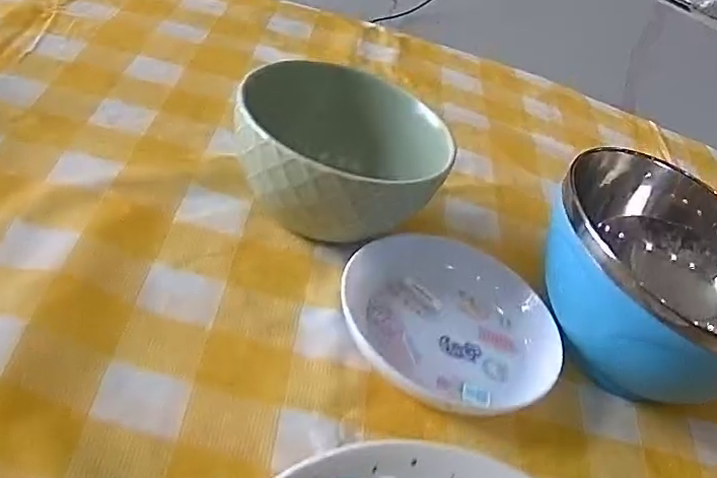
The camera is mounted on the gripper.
Q: Hey, how wide's the green bowl?
A: 3.8 inches
